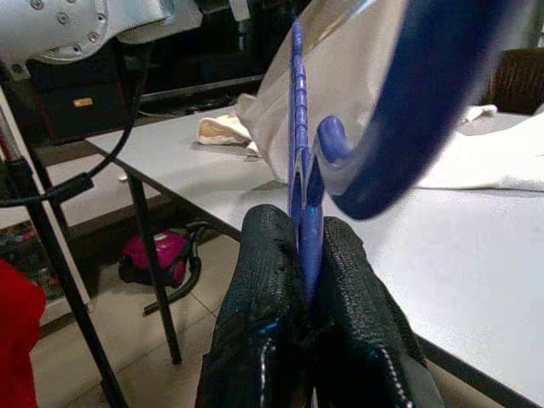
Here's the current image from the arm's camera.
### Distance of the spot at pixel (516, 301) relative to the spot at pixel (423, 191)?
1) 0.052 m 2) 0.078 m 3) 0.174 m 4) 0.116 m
3

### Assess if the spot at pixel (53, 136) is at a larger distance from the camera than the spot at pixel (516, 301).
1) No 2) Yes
2

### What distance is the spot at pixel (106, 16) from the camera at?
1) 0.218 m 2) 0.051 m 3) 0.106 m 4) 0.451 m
1

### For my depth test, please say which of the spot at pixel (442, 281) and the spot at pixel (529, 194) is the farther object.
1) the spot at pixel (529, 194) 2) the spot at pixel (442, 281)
1

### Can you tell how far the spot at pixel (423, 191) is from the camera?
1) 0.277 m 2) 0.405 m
2

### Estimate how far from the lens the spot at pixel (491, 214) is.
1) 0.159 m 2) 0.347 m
2

